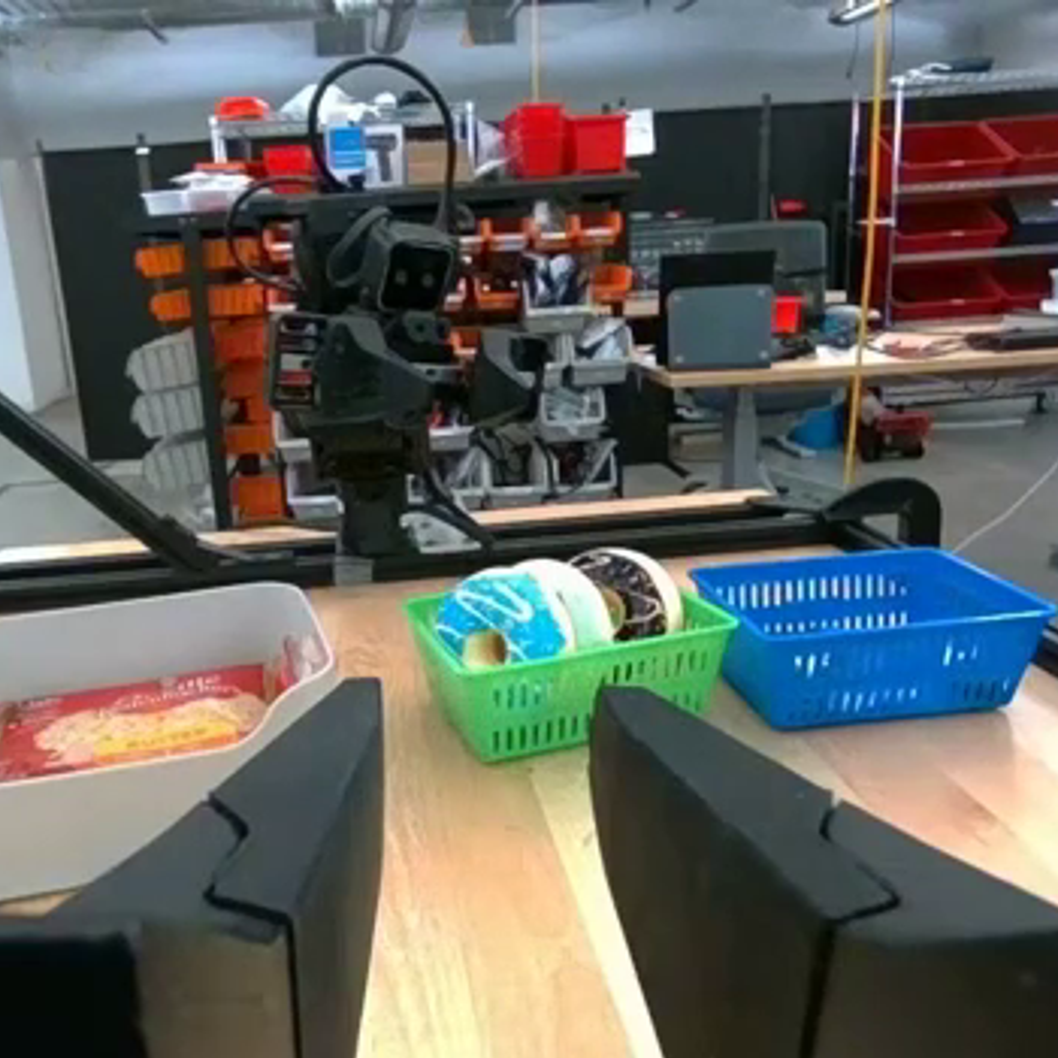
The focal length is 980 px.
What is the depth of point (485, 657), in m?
0.503
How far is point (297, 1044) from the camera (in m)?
0.061
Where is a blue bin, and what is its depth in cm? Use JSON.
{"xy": [884, 633], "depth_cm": 47.1}
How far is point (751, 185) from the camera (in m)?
4.137
